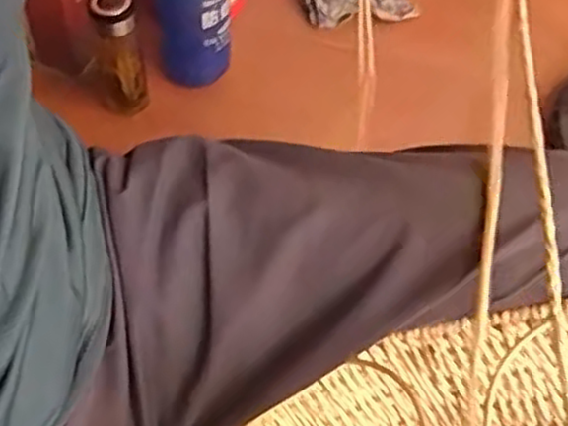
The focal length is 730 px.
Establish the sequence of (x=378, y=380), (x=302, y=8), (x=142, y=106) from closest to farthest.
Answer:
(x=378, y=380)
(x=142, y=106)
(x=302, y=8)

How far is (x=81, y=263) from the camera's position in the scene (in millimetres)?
390

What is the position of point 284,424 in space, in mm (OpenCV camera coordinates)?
(-1, 131, 460)

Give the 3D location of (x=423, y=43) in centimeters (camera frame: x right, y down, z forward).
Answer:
(23.3, -28.6, 125.1)

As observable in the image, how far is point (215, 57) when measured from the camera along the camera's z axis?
1.04m

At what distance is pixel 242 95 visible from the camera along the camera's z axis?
42.85 inches

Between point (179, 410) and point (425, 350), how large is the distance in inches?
5.80

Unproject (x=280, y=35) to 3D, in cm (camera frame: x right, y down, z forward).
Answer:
(-0.6, -28.0, 113.8)

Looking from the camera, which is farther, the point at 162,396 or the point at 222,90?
the point at 222,90

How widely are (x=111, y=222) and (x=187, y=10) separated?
23.87 inches

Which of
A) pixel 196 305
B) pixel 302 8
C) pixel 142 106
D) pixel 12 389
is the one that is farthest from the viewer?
pixel 302 8

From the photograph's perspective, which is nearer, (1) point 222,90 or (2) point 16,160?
(2) point 16,160

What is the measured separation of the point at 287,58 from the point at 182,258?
75.3 cm

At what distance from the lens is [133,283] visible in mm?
412

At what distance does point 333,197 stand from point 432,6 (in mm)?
977

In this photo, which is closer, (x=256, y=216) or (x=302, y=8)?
(x=256, y=216)

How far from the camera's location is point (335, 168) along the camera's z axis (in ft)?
1.43

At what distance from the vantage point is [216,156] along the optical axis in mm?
452

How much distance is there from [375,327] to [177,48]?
0.72 meters

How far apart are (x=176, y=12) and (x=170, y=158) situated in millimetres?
586

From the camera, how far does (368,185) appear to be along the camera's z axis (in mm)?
423

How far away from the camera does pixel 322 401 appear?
1.523 ft

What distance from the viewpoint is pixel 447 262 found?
41.0 cm
